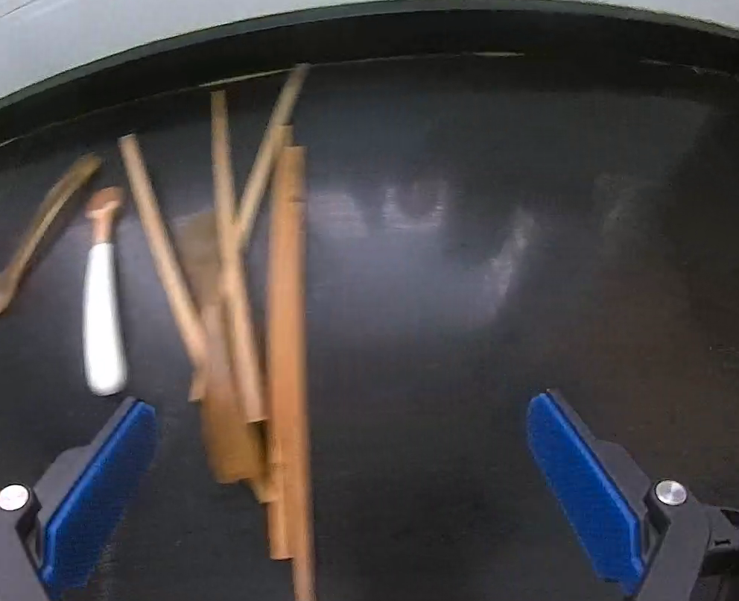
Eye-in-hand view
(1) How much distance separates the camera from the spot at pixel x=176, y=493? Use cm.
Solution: 18.4
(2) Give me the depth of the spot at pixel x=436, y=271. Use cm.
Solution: 22.6
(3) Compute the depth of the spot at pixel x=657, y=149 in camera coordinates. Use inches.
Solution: 10.1
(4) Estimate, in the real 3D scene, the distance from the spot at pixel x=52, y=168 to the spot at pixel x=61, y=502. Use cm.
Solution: 33.1
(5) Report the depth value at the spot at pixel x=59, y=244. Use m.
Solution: 0.255
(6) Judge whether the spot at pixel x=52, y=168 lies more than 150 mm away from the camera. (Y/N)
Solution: Y
